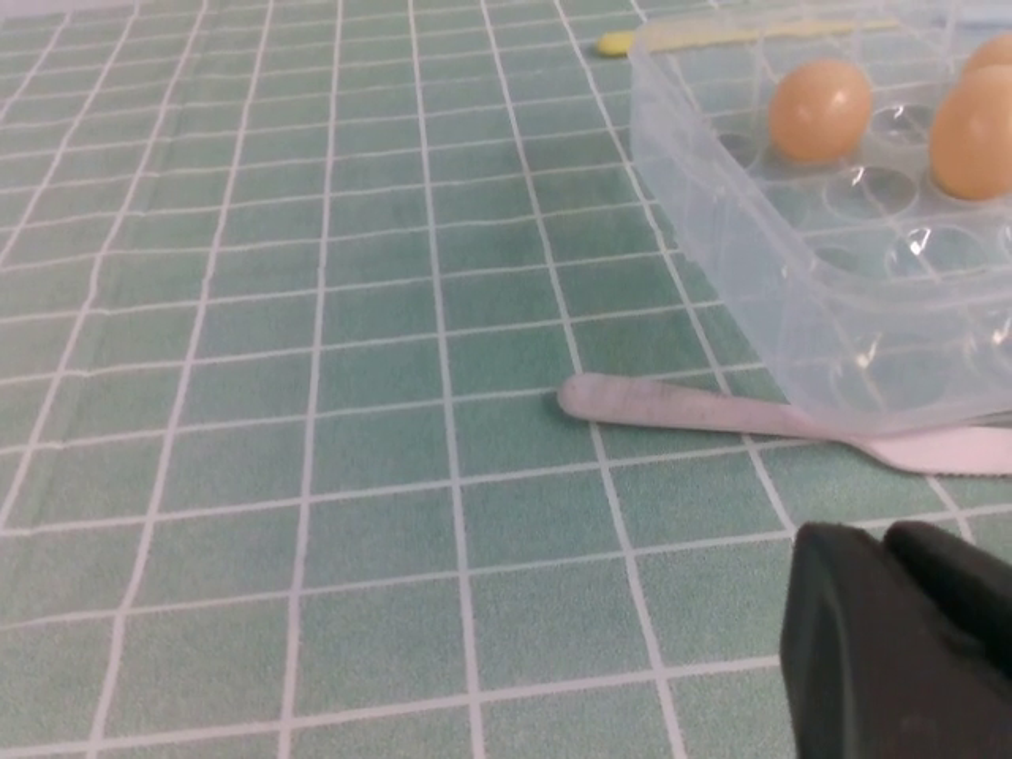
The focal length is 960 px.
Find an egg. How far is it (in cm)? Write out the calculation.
Location: (821, 106)
Opposite edges: (819, 59), (819, 165)
Span in the image = 165 − 59 = 106 px
Physical span ≈ 4.7 cm
Depth = focal length × physical span / span in the image = 960 × 4.7 / 106 = 42.6 cm
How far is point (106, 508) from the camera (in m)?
0.307
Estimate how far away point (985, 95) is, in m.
0.372
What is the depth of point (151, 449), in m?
0.326
